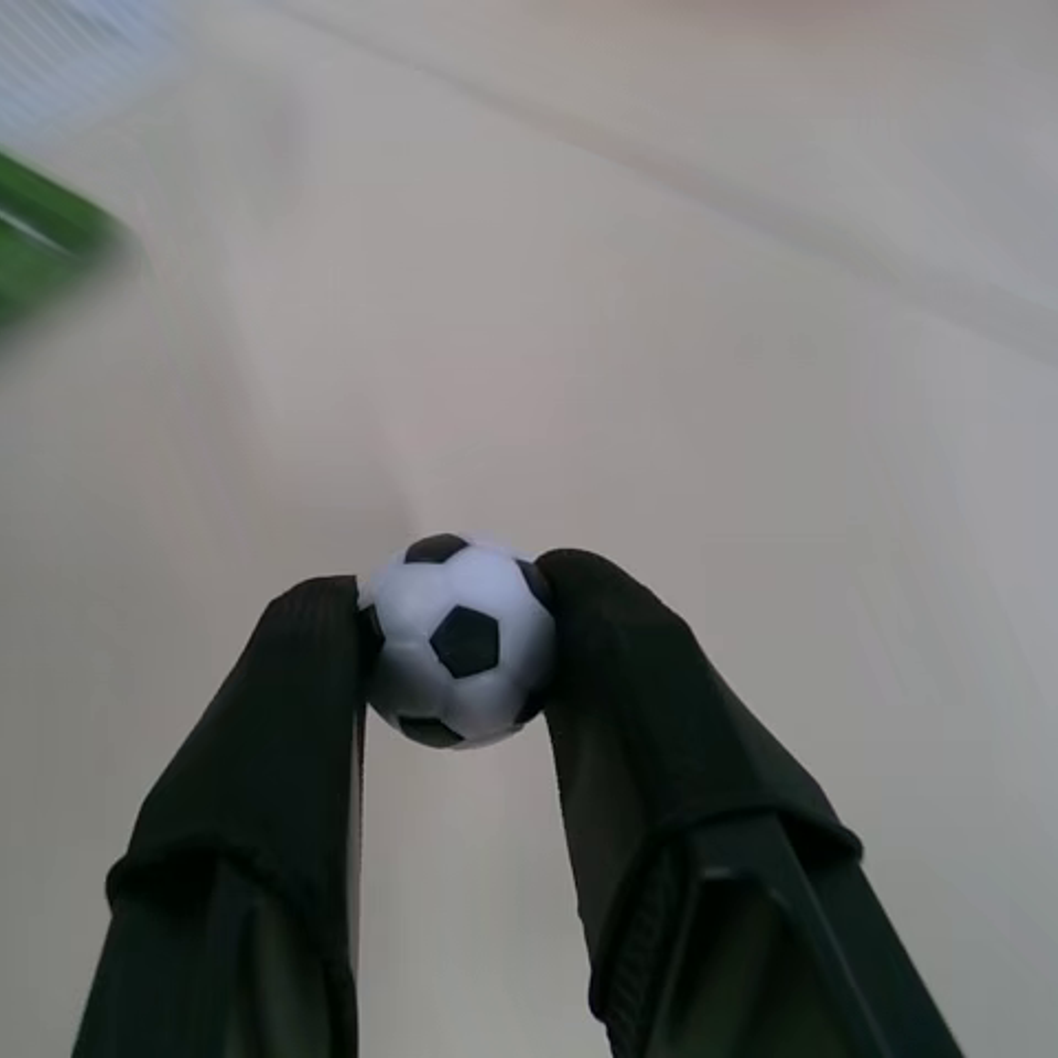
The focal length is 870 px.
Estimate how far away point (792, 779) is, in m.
0.064
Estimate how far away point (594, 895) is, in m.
0.071
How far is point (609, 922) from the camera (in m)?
0.066
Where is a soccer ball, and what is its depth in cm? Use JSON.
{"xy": [457, 640], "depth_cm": 8.4}
